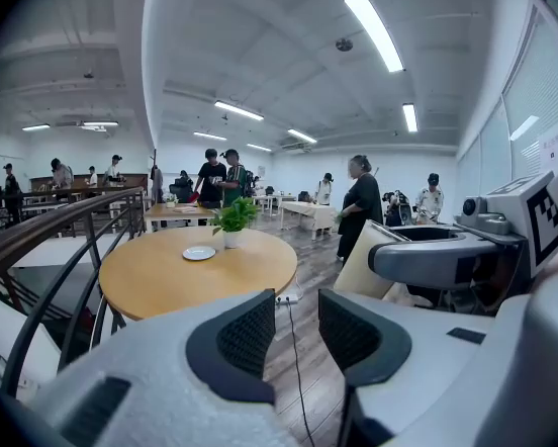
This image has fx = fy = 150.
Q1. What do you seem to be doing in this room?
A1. Perhaps a tabletop task; it's unclear

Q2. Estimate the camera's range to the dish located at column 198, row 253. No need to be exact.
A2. 0.7 meters from the camera.

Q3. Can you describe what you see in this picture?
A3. A wide view of a bright, white-walled room shows a round wooden table with a potted plant and a white plate on it, several people standing around other tables, and gripper jaws in the foreground.

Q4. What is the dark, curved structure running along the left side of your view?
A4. A railing

